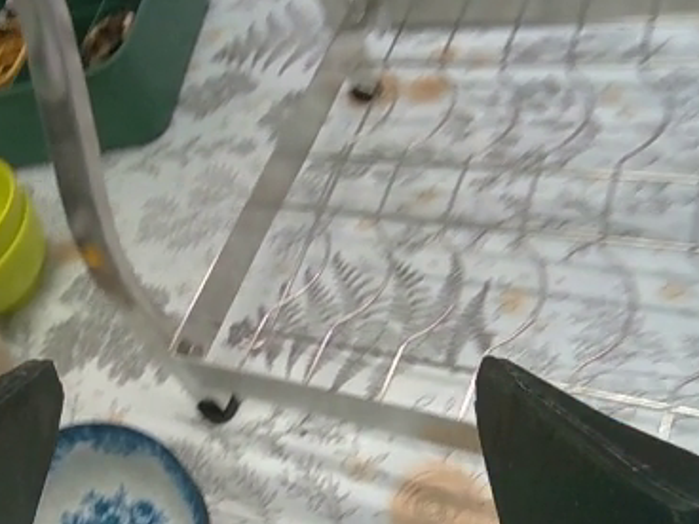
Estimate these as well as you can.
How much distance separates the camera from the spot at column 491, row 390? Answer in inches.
5.7 in
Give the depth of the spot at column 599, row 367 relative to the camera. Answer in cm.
37.3 cm
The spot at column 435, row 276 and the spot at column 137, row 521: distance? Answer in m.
0.208 m
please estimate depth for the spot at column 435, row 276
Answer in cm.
43.3 cm
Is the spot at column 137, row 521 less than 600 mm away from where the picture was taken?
Yes
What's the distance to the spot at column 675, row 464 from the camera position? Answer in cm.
9.6 cm
